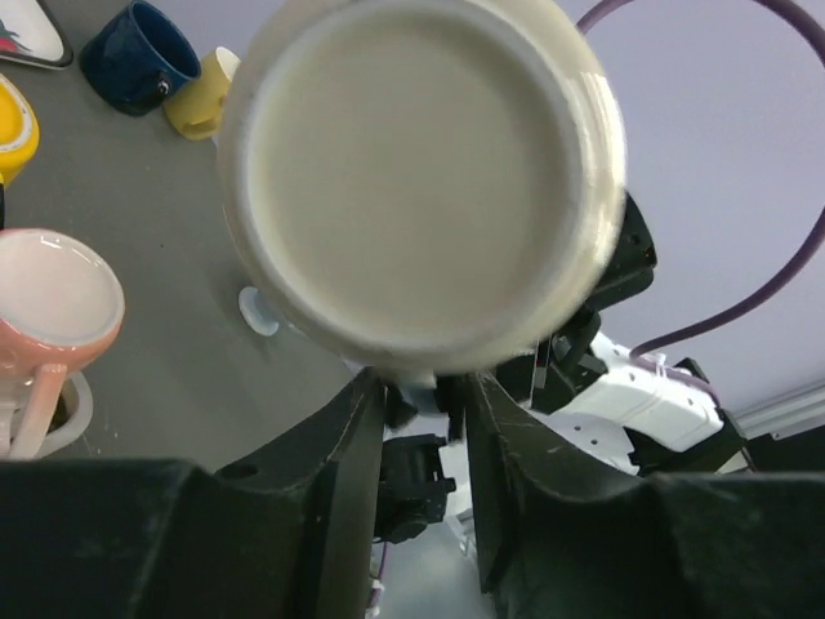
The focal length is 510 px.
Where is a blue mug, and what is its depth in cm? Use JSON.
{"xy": [142, 58], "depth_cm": 50.8}
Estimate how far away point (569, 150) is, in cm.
9.5
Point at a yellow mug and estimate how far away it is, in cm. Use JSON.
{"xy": [194, 110], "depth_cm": 60.9}
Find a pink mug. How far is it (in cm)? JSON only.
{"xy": [61, 293], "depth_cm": 27.6}
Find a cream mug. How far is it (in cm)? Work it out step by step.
Position in the image: (422, 151)
Edge pixels: (224, 192), (623, 192)
Apparent span = 623 − 224 = 399 px
True span ≈ 8.2 cm
Depth = focal length × true span ÷ apparent span = 510 × 8.2 ÷ 399 = 10.5 cm
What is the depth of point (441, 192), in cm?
10.3
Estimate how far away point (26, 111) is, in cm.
31.0
